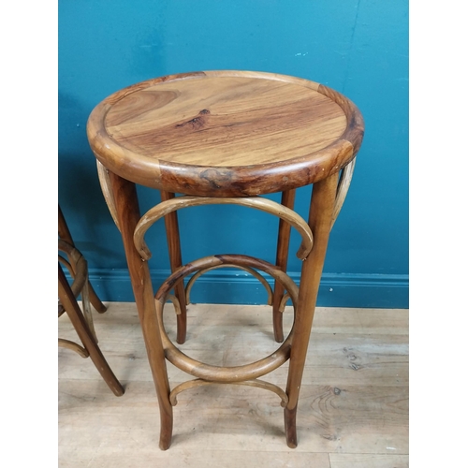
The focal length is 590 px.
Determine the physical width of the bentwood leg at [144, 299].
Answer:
3.6 cm
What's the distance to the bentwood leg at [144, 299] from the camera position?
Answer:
113.2 cm
